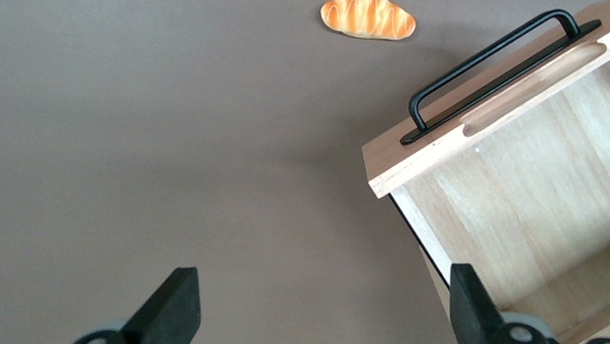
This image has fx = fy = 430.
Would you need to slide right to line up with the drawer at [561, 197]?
Yes

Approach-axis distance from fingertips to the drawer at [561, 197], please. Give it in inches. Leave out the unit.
10.9

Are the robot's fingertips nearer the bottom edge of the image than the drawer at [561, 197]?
Yes

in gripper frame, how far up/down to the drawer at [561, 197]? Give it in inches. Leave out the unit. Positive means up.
-3.2

